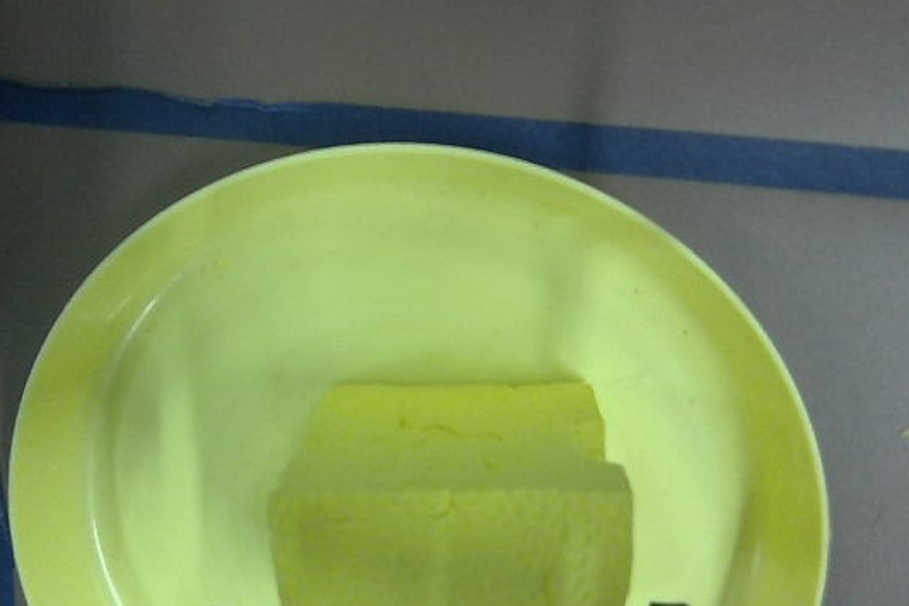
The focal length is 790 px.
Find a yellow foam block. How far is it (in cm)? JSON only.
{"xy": [457, 572], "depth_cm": 14.8}
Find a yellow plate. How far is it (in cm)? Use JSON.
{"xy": [171, 436], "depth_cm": 21.0}
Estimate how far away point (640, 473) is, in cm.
19.8
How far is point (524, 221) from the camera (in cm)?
18.2
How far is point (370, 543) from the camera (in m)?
0.149
